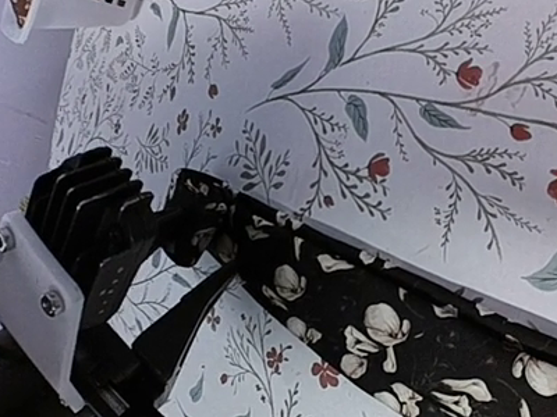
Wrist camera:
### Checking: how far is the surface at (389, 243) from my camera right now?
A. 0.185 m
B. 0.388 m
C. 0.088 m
A

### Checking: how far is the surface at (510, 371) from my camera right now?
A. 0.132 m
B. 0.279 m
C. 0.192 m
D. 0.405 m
A

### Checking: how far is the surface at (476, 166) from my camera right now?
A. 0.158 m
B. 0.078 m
A

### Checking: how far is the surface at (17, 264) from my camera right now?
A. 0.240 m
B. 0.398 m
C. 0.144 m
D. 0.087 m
C

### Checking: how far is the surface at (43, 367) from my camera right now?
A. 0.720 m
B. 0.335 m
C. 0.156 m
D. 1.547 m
C

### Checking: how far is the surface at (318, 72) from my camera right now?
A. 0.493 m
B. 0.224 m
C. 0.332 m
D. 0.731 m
B

